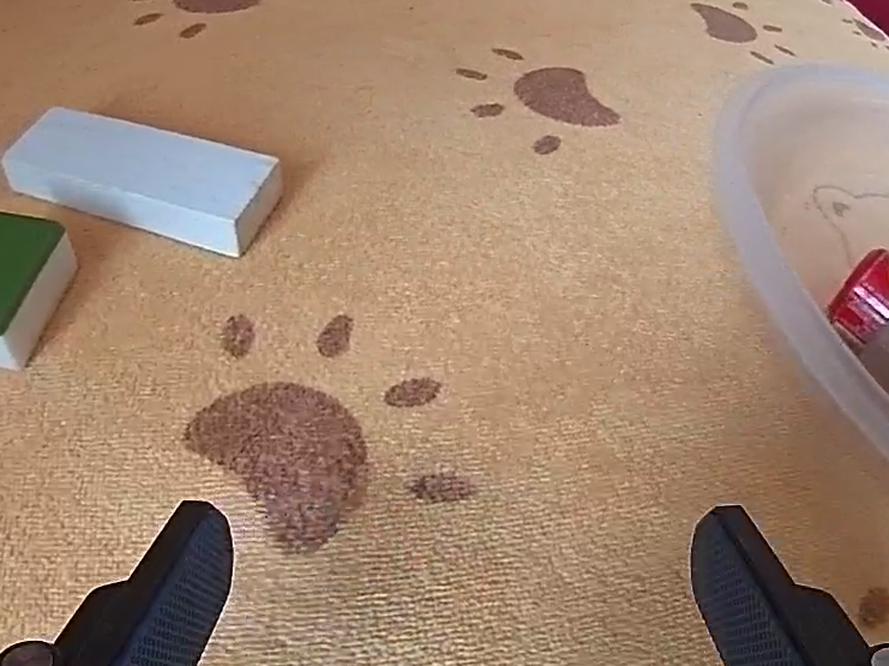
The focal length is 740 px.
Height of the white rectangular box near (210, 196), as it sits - 1.6 centimetres
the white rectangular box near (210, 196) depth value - 19.8 centimetres
